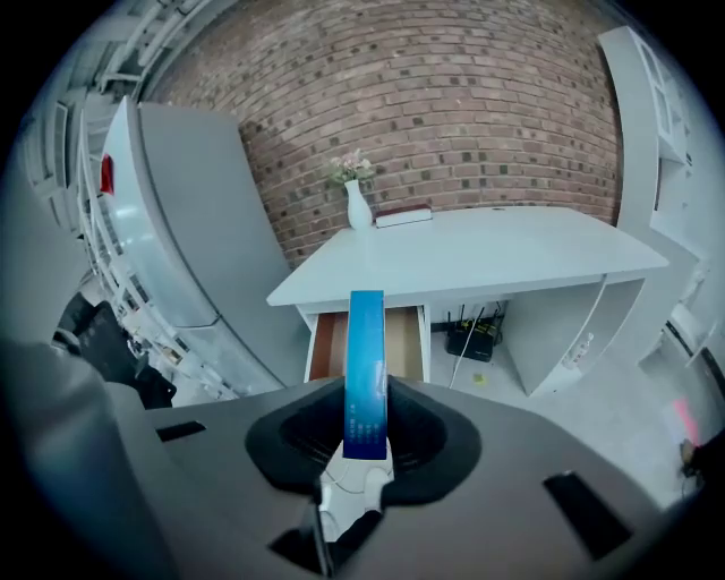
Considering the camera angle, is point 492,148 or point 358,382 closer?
point 358,382

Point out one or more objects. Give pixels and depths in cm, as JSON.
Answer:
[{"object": "thin blue box", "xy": [365, 369], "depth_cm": 9.7}]

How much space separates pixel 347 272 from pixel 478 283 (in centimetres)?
28.4

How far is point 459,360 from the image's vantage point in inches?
35.74

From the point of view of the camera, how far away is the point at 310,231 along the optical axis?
94.2 cm

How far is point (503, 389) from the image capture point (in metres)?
0.70

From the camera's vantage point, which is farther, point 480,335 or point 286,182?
point 480,335

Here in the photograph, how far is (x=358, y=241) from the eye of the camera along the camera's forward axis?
0.61m

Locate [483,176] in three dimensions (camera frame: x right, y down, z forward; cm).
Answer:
(58.2, -56.2, 66.2)

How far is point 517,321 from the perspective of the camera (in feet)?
2.55

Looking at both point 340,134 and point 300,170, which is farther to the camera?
point 300,170

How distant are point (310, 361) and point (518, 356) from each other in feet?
3.54

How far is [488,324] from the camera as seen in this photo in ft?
3.28

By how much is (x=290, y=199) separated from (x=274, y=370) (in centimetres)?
91.2

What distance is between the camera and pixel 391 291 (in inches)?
12.15

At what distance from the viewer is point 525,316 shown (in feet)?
2.30

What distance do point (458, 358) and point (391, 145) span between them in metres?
1.21

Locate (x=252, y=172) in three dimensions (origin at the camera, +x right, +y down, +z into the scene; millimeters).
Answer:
(-651, -669, 766)
